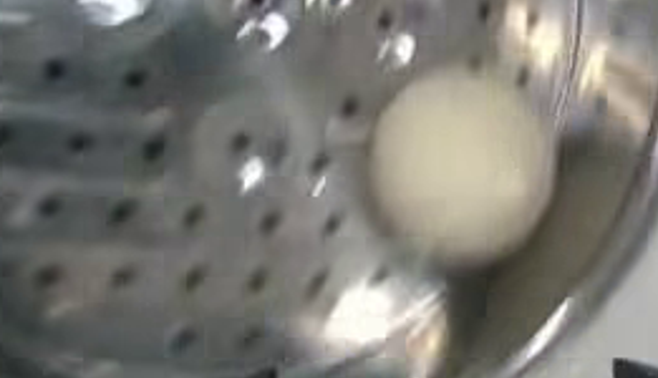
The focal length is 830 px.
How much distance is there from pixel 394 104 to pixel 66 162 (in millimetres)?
121

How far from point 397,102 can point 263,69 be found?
52mm

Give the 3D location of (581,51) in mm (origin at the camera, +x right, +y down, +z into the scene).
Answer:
(107, -58, 343)

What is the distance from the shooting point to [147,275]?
31.0 cm

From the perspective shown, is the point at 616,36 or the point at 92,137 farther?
the point at 616,36

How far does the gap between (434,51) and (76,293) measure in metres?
0.163

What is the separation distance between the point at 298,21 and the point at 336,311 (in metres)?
0.115

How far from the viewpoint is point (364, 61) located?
0.325 m

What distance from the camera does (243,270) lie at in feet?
1.058

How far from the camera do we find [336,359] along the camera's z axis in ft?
1.074

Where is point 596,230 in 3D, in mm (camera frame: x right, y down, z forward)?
(100, 15, 303)

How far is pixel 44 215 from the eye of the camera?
29.4cm

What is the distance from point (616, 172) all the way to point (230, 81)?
15.0cm

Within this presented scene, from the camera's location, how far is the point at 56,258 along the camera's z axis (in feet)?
0.980

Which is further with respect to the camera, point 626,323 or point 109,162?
point 626,323

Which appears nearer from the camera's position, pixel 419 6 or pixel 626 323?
pixel 419 6

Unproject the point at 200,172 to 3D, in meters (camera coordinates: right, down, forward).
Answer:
(-0.046, -0.006, 0.311)

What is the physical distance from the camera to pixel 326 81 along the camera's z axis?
0.321 meters

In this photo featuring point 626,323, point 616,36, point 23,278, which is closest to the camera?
point 23,278

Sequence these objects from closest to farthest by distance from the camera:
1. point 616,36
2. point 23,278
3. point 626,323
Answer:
point 23,278 → point 616,36 → point 626,323

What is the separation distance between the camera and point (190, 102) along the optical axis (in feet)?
1.003

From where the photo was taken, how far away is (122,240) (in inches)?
12.01

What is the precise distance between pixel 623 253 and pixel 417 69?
0.355 feet
